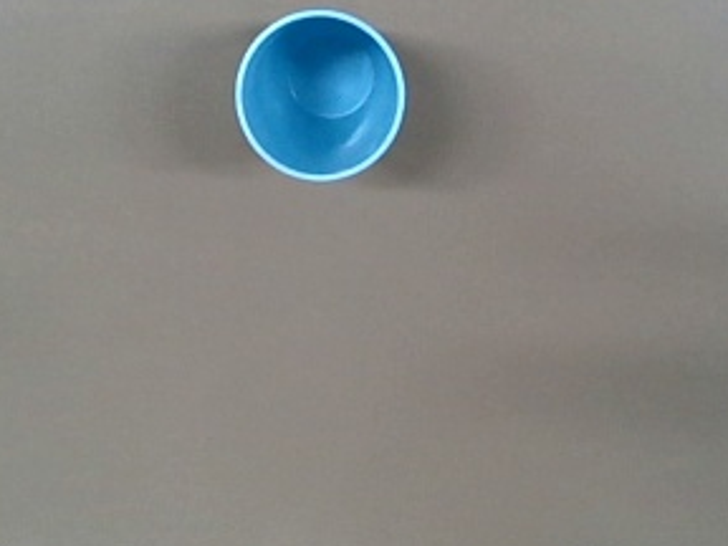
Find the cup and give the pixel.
(x=324, y=97)
